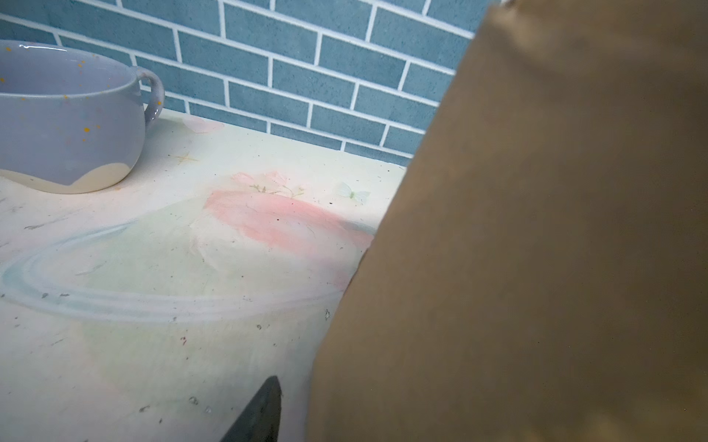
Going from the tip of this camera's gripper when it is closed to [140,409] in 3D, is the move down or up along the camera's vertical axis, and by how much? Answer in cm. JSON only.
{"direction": "down", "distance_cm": 2.7}

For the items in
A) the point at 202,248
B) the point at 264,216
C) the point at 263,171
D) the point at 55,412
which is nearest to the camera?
the point at 55,412

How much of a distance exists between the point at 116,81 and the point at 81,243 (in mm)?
144

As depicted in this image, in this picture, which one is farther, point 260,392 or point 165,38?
point 165,38

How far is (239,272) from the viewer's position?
0.629 feet

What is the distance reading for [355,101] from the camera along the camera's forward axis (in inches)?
15.32

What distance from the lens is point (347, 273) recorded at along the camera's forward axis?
8.42 inches

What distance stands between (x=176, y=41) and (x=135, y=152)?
223 mm

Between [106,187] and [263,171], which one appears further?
[263,171]

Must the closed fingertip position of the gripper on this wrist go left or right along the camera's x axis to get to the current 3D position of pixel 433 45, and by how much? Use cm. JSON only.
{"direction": "right", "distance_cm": 12.1}

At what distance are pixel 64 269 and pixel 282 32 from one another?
0.342 meters

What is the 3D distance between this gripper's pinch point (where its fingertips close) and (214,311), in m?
0.111

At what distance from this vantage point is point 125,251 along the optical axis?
0.183 m

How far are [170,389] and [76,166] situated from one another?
0.578 feet

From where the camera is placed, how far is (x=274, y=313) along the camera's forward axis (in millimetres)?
170

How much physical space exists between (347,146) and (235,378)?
0.374 m

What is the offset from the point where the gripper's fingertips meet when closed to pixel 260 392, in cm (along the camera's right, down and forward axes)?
(-2.8, -0.2, -1.3)

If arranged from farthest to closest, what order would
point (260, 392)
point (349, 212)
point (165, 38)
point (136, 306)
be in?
point (165, 38) > point (349, 212) > point (136, 306) > point (260, 392)

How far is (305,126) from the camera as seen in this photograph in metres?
0.413

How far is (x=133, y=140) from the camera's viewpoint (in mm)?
213

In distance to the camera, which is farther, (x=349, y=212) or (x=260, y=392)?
(x=349, y=212)

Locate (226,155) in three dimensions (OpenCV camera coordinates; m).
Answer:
(-0.149, -0.095, 0.311)

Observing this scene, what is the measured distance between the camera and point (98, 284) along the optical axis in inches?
6.37

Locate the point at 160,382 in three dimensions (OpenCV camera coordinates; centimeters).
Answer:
(-9.6, 7.1, 12.9)

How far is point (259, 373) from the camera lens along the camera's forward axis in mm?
141

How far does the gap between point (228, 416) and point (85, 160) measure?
20.4cm

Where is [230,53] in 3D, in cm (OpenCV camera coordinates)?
(-16.3, -24.3, 35.1)
